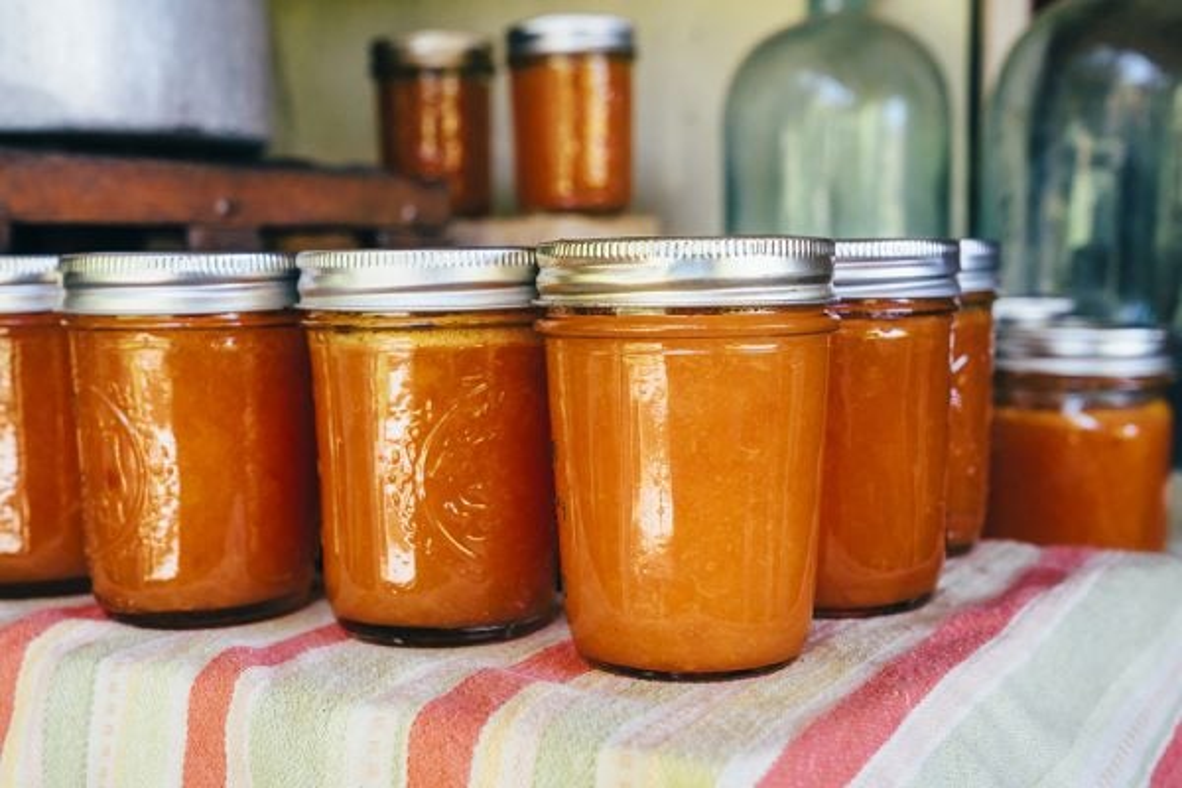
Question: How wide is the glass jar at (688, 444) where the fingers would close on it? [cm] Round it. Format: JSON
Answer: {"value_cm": 6}

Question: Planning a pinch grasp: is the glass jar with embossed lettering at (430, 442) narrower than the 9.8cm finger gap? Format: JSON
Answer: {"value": true}

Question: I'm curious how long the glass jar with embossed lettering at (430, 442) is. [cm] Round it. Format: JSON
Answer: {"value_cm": 10}

